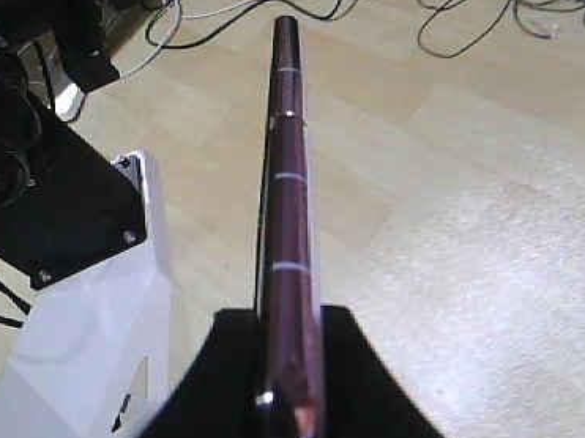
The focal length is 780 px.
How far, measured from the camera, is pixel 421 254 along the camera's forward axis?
1350mm

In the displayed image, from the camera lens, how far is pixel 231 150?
1.64m

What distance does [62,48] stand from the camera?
38.4 cm

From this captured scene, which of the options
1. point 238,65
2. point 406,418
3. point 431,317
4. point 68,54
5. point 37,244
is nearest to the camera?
point 406,418

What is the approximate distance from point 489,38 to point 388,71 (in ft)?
0.68

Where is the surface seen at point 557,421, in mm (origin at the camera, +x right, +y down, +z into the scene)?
(375, 285, 1137)

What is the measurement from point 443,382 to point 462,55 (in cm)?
66.6

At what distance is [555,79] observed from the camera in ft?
4.71

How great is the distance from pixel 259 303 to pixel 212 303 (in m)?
1.35

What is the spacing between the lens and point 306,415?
0.309 feet

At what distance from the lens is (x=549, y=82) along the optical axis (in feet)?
4.71

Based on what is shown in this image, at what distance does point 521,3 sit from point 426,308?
2.222ft

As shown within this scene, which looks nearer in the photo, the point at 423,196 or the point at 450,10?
the point at 423,196

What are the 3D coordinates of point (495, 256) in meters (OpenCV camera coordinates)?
(0.335, 0.060, 1.300)

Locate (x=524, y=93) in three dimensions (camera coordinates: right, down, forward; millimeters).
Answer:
(429, -233, 1443)

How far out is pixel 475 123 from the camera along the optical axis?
1.45 m

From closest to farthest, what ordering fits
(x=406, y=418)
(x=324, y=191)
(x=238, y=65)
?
(x=406, y=418) < (x=324, y=191) < (x=238, y=65)

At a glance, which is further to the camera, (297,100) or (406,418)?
(297,100)

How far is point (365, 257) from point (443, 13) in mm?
583

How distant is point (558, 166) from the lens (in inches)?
52.85

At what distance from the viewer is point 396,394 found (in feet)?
0.30

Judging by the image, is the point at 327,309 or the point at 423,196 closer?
the point at 327,309

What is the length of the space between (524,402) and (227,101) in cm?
89.8
